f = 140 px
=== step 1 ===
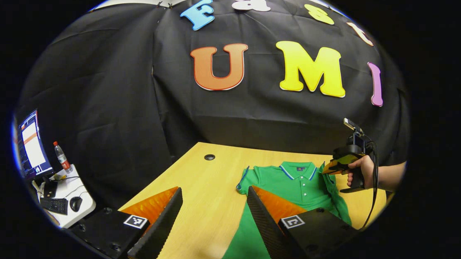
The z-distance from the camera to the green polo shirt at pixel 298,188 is 14.7 inches.
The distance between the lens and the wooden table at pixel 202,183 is 16.5 inches.
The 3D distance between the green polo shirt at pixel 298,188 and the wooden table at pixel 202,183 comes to 13.3 inches.
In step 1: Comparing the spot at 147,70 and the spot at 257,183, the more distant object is the spot at 147,70.
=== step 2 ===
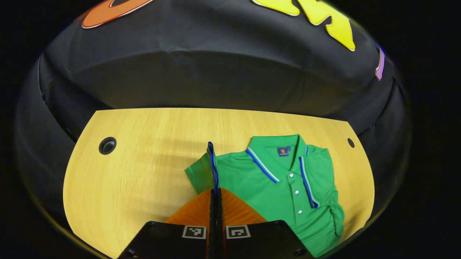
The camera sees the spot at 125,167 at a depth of 7.4 inches.
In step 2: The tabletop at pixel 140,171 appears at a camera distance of 7.6 inches.
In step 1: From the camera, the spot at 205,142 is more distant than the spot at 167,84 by 5.0 inches.
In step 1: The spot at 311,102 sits 21.0 inches from the camera.
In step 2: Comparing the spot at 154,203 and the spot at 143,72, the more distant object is the spot at 143,72.
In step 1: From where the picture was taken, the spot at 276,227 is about 2.4 inches away.
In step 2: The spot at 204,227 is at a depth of 2.3 inches.
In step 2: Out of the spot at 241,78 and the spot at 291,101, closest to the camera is the spot at 241,78.
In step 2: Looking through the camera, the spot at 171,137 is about 10.4 inches away.
